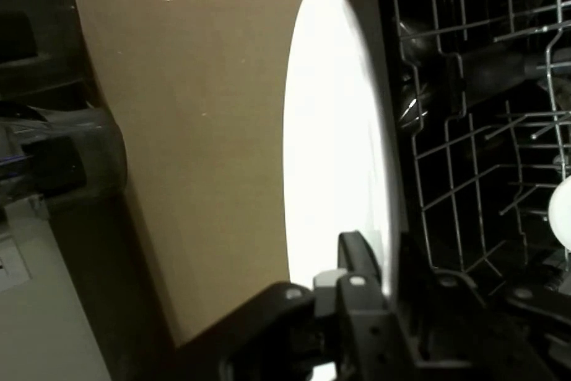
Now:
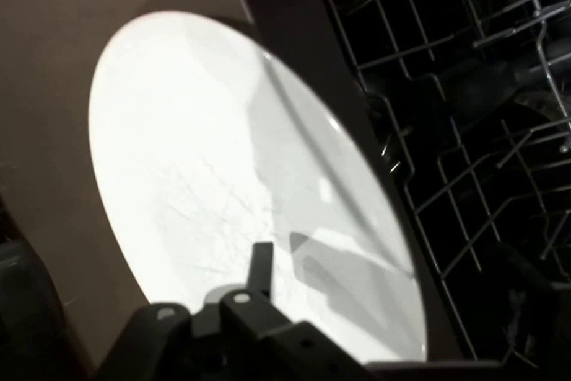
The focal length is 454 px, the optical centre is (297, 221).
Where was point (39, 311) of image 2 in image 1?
[109, 169]
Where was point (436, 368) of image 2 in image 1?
on the gripper
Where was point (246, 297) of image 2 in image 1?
on the gripper
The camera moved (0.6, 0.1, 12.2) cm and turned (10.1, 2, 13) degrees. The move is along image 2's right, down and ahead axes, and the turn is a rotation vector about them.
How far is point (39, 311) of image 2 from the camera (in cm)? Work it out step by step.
Match in image 1: (109, 169)
Lens distortion: small
Without the rotation = (109, 169) rotated by (-10.1, -2, -13) degrees = (92, 295)
Parallax in x = 92 − 39 = 53 px
Pixels from centre = 92 − 297 = -205 px
Depth = (focal length × move right − pixels from centre × move ahead) ÷ parallax = (454 × 0.6 − (-205) × 12.2) ÷ 53 = (272.4 − (-2501)) ÷ 53 = 2773.4 ÷ 53 = 52.3 cm
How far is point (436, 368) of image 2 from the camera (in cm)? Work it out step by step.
Match in image 1: it moves with the camera, so can't triangulate
Depth ≈ 9.7 cm
